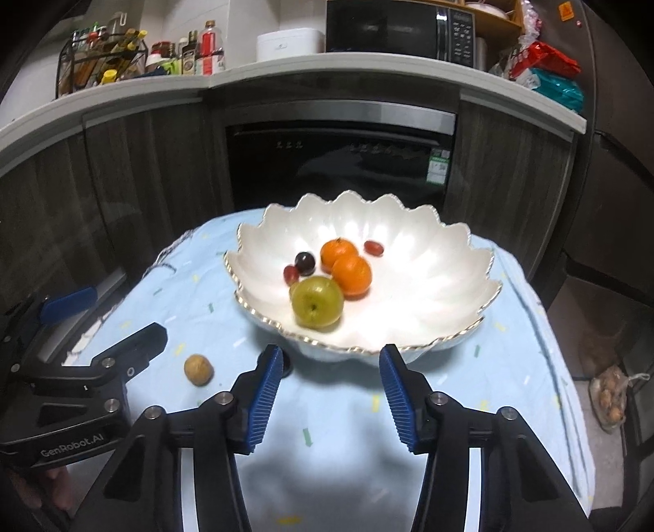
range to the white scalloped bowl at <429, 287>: 28.5 centimeters.
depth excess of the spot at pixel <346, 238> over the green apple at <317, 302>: 14.1 centimeters.
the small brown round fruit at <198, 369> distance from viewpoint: 18.1 centimeters.
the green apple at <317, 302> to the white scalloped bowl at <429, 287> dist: 14.8 centimeters.
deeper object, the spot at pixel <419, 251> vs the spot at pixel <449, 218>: The spot at pixel <449, 218>.
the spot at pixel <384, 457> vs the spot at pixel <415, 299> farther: The spot at pixel <415, 299>.
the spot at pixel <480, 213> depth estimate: 51.8 centimeters.
